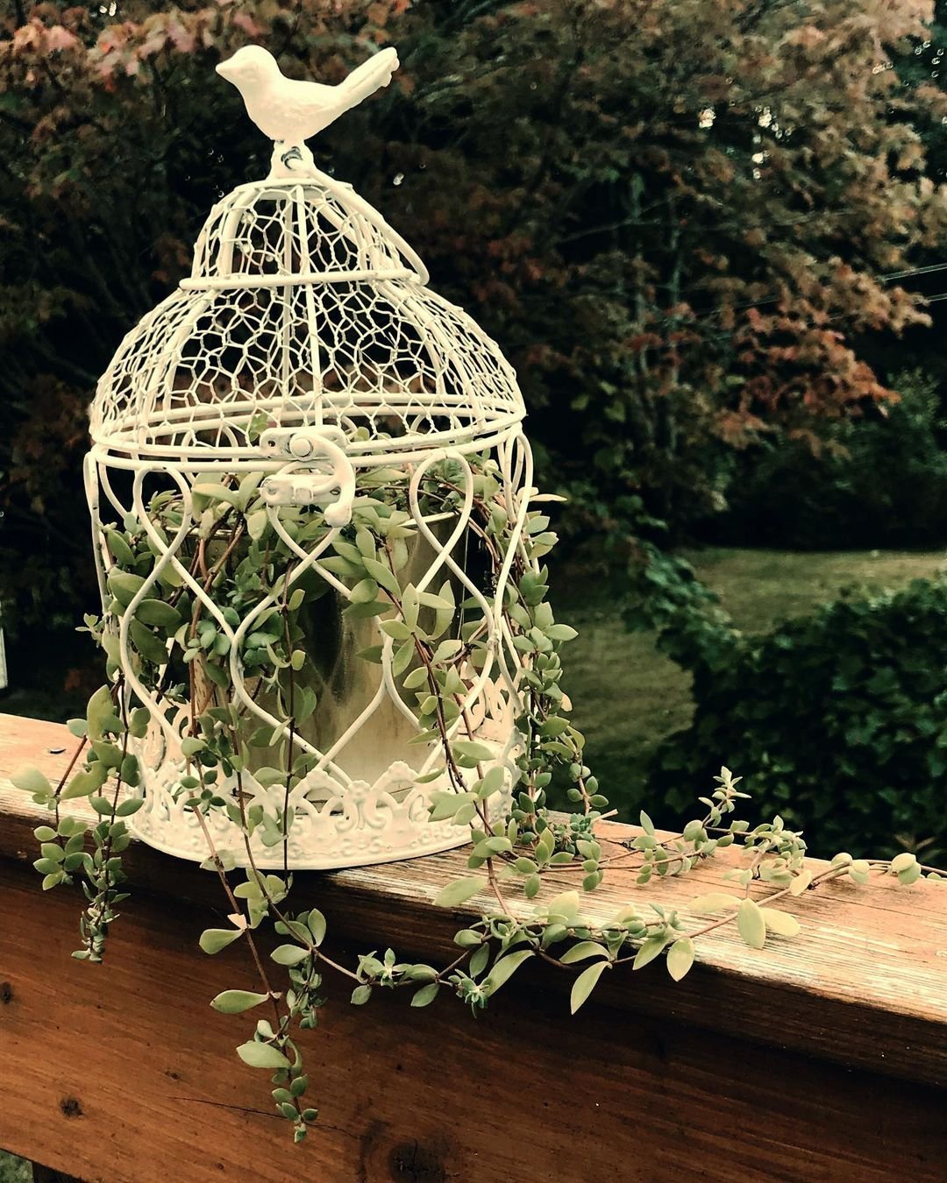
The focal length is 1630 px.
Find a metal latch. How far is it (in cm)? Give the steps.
Position in the image: (315, 475)
Edges: (269, 429), (351, 520)
Size in pixels = √((351 - 269)² + (520 - 429)²) = 122 px
Real size ≈ 3.9 cm
Depth = focal length × real size / size in pixels = 1630 × 3.9 / 122 = 52.1 cm
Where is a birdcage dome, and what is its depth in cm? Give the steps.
Position in the image: (301, 343)
Edges: (120, 347), (489, 340)
Size in pixels = √((489 - 120)² + (347 - 340)²) = 369 px
Real size ≈ 14.2 cm
Depth = focal length × real size / size in pixels = 1630 × 14.2 / 369 = 62.7 cm
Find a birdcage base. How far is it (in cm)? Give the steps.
Position in the image: (310, 824)
Edges: (129, 824), (502, 817)
Size in pixels = √((502 - 129)² + (824 - 817)²) = 373 px
Real size ≈ 13.0 cm
Depth = focal length × real size / size in pixels = 1630 × 13.0 / 373 = 56.8 cm
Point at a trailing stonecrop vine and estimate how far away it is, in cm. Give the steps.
Position in the image: (439, 688)
Edges: (91, 624), (787, 936)
Size in pixels = √((787 - 91)² + (936 - 624)²) = 763 px
Real size ≈ 26.1 cm
Depth = focal length × real size / size in pixels = 1630 × 26.1 / 763 = 55.8 cm
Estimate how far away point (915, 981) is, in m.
0.493
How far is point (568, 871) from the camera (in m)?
0.579
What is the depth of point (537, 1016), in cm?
55.1
